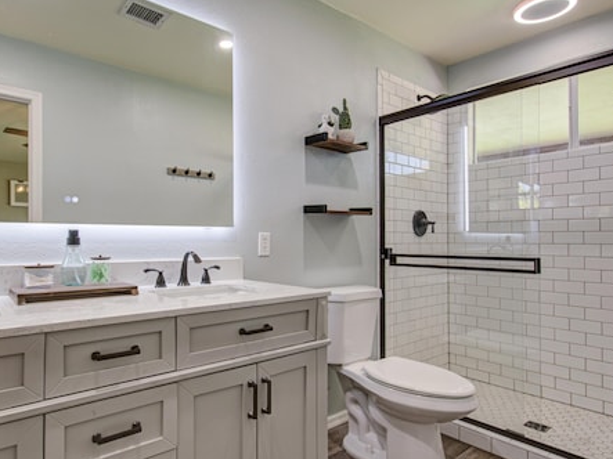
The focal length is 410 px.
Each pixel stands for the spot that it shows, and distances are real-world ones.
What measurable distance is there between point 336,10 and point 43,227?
212cm

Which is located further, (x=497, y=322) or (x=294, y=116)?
(x=497, y=322)

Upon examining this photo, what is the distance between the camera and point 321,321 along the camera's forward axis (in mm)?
1638

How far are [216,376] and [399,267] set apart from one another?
1.82 meters

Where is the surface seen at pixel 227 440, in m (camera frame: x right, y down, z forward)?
(-0.26, 0.68, 1.31)

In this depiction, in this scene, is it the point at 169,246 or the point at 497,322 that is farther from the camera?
the point at 497,322

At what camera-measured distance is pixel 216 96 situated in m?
1.93

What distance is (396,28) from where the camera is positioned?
2.87 meters

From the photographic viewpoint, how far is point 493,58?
3.27 metres

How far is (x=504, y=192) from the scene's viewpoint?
2.80 metres

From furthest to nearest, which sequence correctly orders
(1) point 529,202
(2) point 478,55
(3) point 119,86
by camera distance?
(2) point 478,55 > (1) point 529,202 > (3) point 119,86

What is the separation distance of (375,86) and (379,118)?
22 centimetres

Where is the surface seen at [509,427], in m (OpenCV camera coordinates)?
(1.06, 1.05, 2.37)

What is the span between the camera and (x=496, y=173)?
2.85 m

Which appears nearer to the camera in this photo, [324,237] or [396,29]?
[324,237]

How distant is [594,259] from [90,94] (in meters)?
2.99

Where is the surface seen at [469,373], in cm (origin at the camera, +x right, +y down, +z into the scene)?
(109, 98, 299)

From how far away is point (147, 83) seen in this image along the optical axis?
68.4 inches

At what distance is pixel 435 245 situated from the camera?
2.93 metres

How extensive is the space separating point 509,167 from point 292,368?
2064 millimetres

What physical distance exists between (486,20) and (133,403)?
3.02m

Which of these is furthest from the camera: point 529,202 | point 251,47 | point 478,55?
point 478,55

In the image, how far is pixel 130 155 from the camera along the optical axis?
168cm
